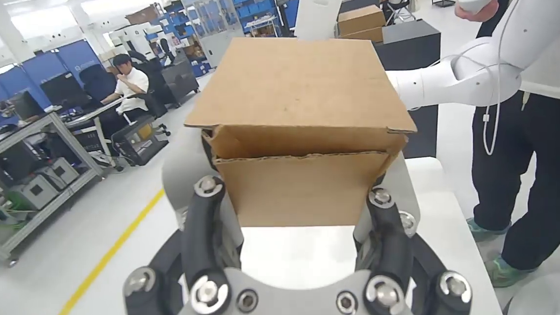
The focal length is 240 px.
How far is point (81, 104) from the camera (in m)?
2.426
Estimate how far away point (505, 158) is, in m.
0.743
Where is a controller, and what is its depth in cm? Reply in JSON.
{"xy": [471, 2], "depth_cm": 53.9}
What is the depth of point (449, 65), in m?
0.462
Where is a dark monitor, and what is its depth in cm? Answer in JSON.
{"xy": [62, 91], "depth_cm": 230.9}
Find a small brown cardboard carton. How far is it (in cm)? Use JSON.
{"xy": [301, 124], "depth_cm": 8.3}
